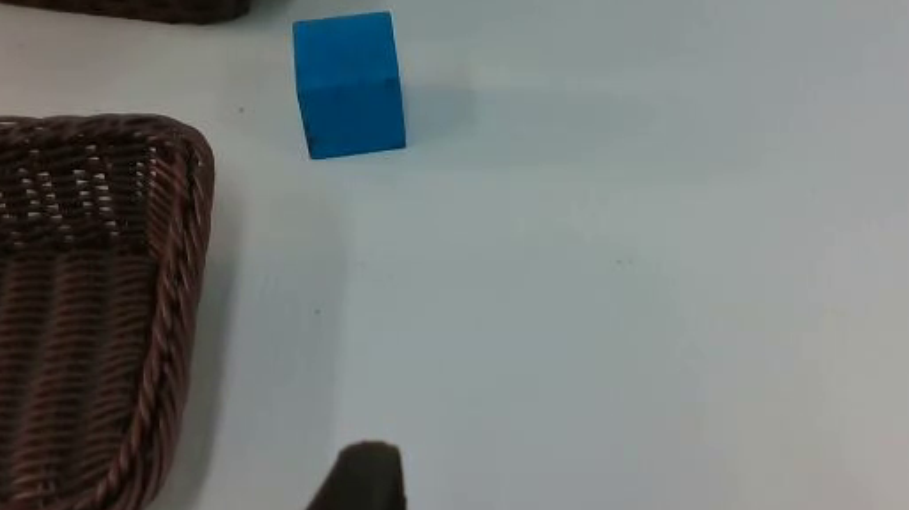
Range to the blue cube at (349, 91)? 50.3 centimetres
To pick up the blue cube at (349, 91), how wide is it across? 4.7 centimetres
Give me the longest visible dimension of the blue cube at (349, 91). 6.6 centimetres
